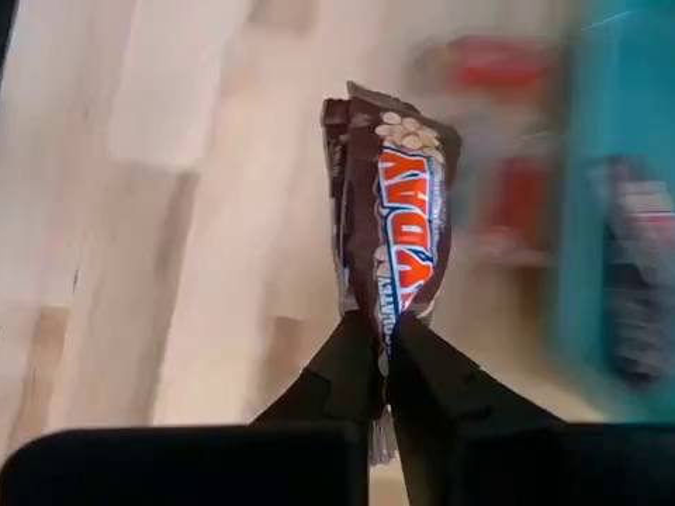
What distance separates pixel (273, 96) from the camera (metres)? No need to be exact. 0.21
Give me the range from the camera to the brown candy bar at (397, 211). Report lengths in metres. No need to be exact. 0.10
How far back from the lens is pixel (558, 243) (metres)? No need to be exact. 0.20
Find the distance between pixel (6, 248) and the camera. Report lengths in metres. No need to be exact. 0.20
